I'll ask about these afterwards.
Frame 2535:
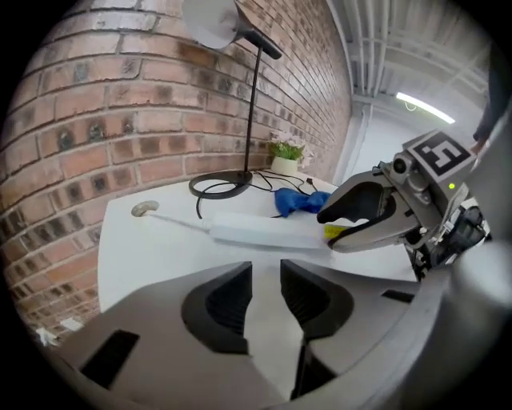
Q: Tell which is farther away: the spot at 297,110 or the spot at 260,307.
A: It would be the spot at 297,110.
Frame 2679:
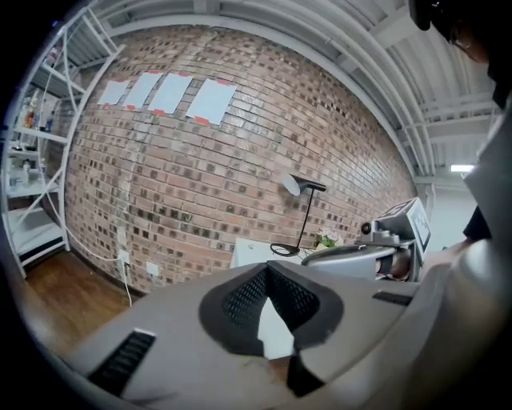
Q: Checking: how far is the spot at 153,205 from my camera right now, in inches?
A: Maybe 21.2 inches.
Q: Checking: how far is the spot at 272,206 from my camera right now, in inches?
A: 29.0 inches from the camera.
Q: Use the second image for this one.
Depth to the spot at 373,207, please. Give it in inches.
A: I'd say 42.4 inches.
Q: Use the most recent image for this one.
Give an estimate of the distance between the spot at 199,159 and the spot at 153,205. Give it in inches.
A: The distance is about 14.7 inches.
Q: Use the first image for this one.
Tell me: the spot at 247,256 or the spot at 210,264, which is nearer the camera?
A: The spot at 210,264 is nearer.
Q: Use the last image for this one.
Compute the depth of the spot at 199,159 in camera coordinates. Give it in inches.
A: 23.2 inches, roughly.
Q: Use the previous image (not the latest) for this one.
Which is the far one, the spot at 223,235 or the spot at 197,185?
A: The spot at 197,185 sits farther back.
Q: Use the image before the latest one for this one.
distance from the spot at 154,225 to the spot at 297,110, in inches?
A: I get 31.5 inches.
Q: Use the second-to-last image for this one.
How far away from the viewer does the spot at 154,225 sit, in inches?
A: It's 6.1 inches away.
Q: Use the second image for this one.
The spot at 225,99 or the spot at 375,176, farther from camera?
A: The spot at 375,176, by depth.
